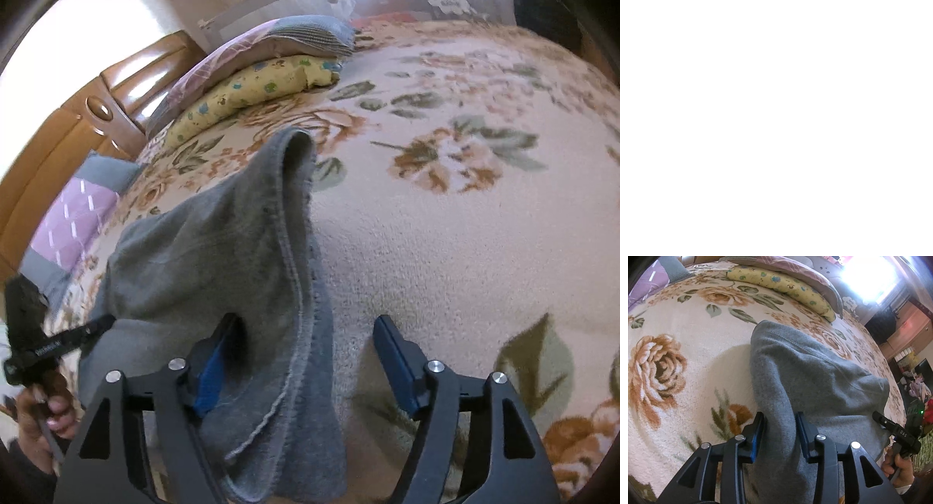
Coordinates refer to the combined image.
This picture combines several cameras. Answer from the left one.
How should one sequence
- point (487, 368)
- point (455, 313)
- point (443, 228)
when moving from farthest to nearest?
1. point (443, 228)
2. point (455, 313)
3. point (487, 368)

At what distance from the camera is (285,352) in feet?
0.290

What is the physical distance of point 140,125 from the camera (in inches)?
32.13

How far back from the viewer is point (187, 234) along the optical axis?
138mm

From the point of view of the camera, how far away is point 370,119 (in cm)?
23.6

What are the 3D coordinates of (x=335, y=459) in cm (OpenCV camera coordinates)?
(1.2, 8.9, 7.6)

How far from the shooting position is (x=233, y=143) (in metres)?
0.366

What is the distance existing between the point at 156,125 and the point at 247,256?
664 millimetres

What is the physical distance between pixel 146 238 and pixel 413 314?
0.213 m

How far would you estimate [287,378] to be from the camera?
0.263 feet

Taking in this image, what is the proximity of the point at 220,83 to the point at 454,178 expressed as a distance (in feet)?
1.701

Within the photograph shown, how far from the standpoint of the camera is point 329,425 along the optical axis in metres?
0.087

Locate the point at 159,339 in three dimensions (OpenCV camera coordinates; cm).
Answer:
(-9.6, 5.4, 12.7)

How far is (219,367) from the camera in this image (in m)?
0.082

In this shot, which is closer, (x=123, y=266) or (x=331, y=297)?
(x=331, y=297)

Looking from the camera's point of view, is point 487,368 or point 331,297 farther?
point 331,297

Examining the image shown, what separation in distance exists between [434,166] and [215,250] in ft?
0.561
